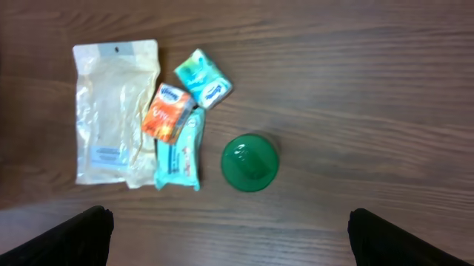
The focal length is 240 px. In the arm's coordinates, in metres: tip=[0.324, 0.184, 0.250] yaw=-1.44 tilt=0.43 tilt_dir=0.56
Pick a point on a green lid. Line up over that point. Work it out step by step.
Green lid: pixel (249, 162)
Where the gripper would land: (264, 158)
Error right in the picture ≈ -0.017 m
Error up in the picture ≈ -0.006 m
Picture right, in the arm's axes = (cos(yaw), sin(yaw)) = (cos(-1.44), sin(-1.44)) = (0.130, -0.991)
Picture up, in the arm's axes = (-sin(yaw), cos(yaw)) = (0.991, 0.130)
Move = error right × picture right + error up × picture up = -0.017 × (0.130, -0.991) + (-0.006) × (0.991, 0.130) = (-0.008, 0.016) m
New position = tip + move = (0.324, 0.184) + (-0.008, 0.016) = (0.316, 0.200) m
Distance to move = √((-0.008)² + 0.016²) = 0.018 m
Lined up before the move (within 0.02 m)? 0.018 < 0.02, so yes
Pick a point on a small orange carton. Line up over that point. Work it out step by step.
Small orange carton: pixel (173, 103)
Where the gripper would land: (264, 158)
Error right in the picture ≈ -0.129 m
Error up in the picture ≈ 0.064 m
Picture right, in the arm's axes = (cos(yaw), sin(yaw)) = (cos(-1.44), sin(-1.44)) = (0.130, -0.991)
Picture up, in the arm's axes = (-sin(yaw), cos(yaw)) = (0.991, 0.130)
Move = error right × picture right + error up × picture up = -0.129 × (0.130, -0.991) + 0.064 × (0.991, 0.130) = (0.047, 0.136) m
New position = tip + move = (0.324, 0.184) + (0.047, 0.136) = (0.371, 0.320) m
Distance to move = √(0.047² + 0.136²) = 0.144 m
Lined up before the move (within 0.02 m)? 0.144 ≥ 0.02, so no
